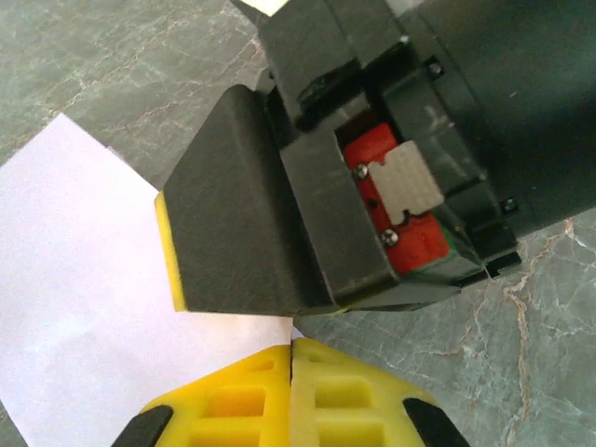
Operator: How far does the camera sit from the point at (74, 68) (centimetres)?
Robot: The camera is 24.0 centimetres from the point at (74, 68).
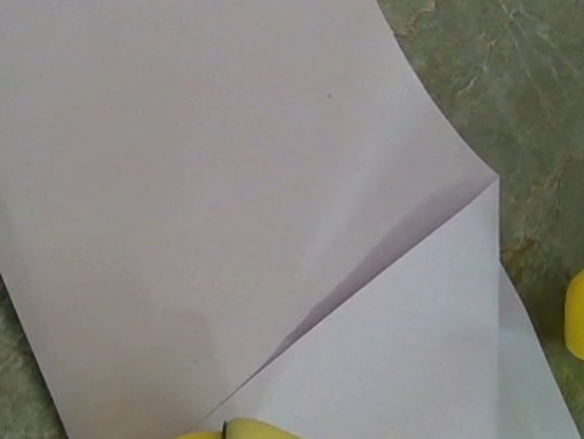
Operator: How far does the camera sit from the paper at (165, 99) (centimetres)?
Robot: The camera is 10.9 centimetres from the paper at (165, 99).
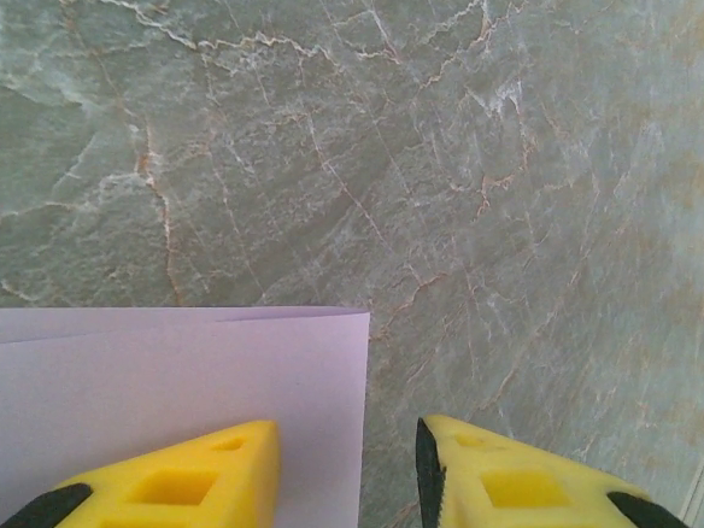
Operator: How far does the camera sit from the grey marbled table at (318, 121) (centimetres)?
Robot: The camera is 10.6 centimetres from the grey marbled table at (318, 121).
